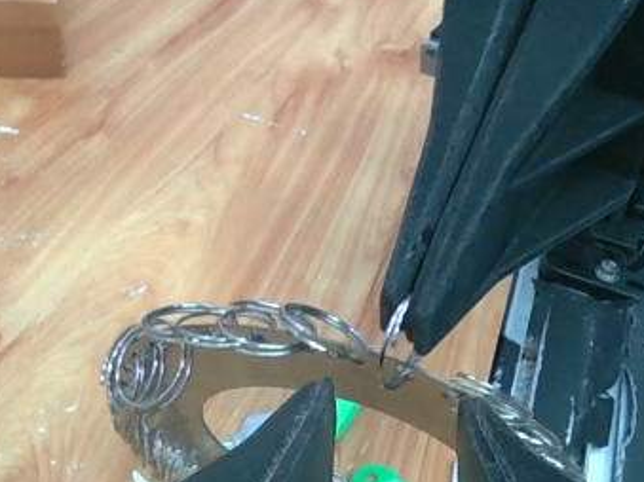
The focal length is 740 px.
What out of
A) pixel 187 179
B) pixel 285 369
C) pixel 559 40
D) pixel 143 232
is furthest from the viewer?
pixel 187 179

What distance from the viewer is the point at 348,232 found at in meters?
0.405

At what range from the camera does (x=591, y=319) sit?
15.04 inches

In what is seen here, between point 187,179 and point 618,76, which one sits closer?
point 618,76

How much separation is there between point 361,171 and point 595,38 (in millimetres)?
309

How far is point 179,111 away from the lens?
464mm

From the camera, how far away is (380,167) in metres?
0.452

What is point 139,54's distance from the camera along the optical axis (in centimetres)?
50.4

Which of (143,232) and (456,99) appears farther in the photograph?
(143,232)

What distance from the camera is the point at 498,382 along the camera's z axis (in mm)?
342

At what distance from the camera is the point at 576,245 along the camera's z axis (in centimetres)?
40.7

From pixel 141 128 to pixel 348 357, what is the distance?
0.320 m

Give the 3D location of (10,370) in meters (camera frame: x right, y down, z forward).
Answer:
(-0.127, 0.054, 0.313)

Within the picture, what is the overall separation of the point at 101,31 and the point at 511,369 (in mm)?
351

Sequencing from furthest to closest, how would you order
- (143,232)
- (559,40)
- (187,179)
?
(187,179)
(143,232)
(559,40)

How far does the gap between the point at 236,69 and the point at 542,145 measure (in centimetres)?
37.6

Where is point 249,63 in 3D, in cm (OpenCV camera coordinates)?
(-4.7, -11.7, 51.7)

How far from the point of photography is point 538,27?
142 millimetres

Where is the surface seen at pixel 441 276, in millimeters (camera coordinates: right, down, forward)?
(24, 7, 144)

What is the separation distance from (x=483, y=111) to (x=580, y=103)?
35 mm

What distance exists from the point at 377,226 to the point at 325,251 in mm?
37

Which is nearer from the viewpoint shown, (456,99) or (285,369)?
(456,99)

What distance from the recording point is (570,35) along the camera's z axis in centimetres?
14.0
